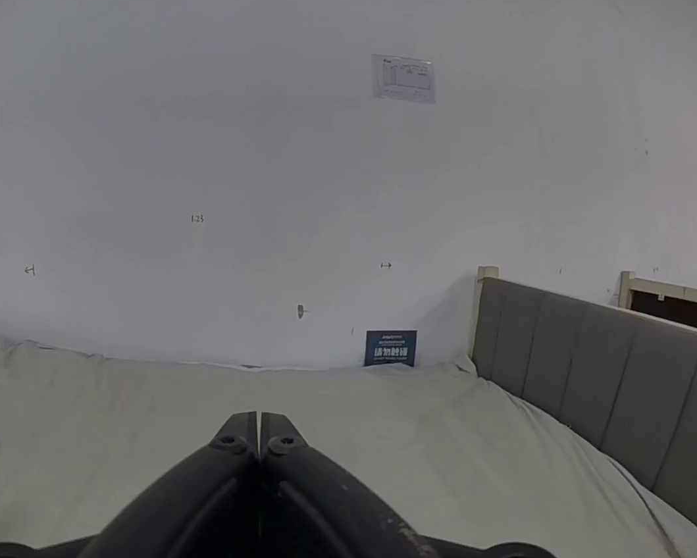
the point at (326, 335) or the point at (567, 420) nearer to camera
the point at (567, 420)

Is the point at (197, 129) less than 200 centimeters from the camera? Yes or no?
yes

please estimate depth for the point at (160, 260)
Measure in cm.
roughly 107.5 centimeters

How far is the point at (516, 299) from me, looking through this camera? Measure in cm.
roughly 98.9 centimeters

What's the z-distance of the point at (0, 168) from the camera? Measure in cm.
roughly 90.4 centimeters

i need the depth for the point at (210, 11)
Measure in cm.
roughly 99.9 centimeters

